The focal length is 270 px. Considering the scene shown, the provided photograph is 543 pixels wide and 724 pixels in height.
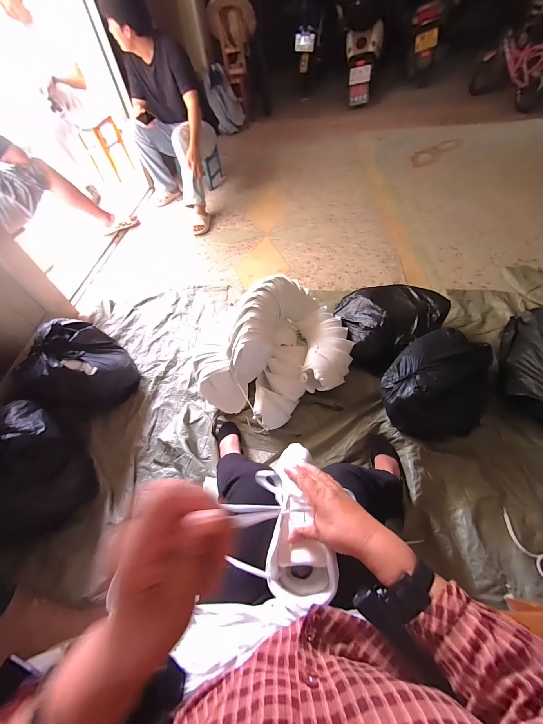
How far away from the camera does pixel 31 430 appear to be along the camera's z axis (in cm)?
79.7

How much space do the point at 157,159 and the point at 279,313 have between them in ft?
6.184

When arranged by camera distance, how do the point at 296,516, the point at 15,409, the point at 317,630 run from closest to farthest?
the point at 317,630
the point at 296,516
the point at 15,409

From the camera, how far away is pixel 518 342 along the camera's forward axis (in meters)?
1.094

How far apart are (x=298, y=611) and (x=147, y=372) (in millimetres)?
1082

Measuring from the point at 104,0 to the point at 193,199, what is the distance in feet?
3.464

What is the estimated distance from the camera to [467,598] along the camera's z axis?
30.9 centimetres

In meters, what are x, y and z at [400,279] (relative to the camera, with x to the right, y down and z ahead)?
(0.704, -0.451, 1.496)

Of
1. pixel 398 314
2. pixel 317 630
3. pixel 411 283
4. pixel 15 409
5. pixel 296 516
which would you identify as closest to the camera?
pixel 317 630

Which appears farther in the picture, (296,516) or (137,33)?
(137,33)

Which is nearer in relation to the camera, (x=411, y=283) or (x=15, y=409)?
(x=15, y=409)

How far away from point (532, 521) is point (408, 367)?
22.64 inches

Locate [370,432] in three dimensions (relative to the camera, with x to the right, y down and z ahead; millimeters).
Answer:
(353, 252, 978)

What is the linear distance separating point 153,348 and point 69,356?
37.2cm

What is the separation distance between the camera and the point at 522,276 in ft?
4.724

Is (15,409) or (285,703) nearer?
(285,703)

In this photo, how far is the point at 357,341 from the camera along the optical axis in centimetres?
113.4

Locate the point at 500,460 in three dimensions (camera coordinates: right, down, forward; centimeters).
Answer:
(76.3, 33.0, 91.1)

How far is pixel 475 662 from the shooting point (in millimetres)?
272

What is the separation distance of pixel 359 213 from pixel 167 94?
1.506m

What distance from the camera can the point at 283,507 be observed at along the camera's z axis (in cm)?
46.7

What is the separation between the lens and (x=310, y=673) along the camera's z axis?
26.5 centimetres

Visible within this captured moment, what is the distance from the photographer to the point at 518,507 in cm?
83.8
